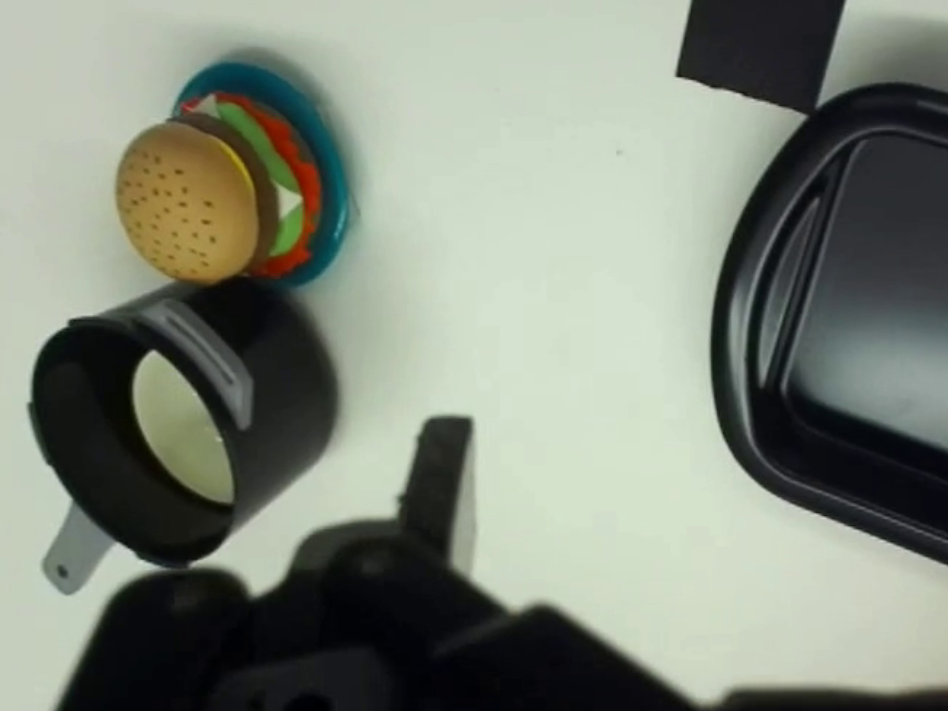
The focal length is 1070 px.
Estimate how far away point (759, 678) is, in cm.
45.8
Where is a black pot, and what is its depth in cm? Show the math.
Pixel: (285, 386)
Endpoints: (42, 456), (337, 388)
Span in the image = √((337 − 42)² + (456 − 388)²) = 303 px
Real span ≈ 13.4 cm
Distance from the camera = focal length × real span ÷ span in the image = 1070 × 13.4 ÷ 303 = 47.3 cm
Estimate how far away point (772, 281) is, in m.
0.364
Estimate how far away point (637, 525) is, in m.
0.456
